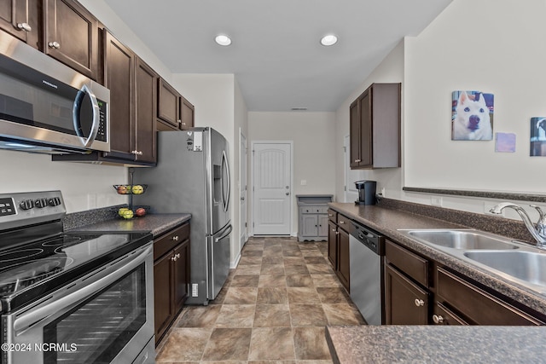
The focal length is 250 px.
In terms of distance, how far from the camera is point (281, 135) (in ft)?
18.0

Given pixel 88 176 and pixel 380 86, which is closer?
pixel 88 176

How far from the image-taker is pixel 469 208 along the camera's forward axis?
1830mm

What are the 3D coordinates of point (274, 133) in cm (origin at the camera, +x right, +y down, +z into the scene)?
(3, -107, 549)

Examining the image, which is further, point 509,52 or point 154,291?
point 509,52

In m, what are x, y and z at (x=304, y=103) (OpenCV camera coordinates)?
(0.61, -1.53, 4.88)

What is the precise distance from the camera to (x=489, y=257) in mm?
1259

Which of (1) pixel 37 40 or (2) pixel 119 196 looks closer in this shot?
(1) pixel 37 40

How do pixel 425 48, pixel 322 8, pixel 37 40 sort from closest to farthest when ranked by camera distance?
pixel 37 40, pixel 322 8, pixel 425 48

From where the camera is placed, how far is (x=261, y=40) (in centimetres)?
264

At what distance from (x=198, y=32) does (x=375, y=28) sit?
1.75 meters

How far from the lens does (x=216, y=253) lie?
2559mm

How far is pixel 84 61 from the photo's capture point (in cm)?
150

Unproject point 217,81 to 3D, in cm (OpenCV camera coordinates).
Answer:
(-77, -140, 349)

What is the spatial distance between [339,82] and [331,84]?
0.14 m

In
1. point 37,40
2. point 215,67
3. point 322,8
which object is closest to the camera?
point 37,40

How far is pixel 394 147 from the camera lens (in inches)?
107

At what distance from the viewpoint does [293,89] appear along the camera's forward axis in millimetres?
4125

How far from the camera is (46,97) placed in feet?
3.83

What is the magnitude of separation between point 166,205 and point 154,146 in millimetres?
571

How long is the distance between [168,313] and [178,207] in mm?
901

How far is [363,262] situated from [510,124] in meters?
2.01

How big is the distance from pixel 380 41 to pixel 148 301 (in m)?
3.18
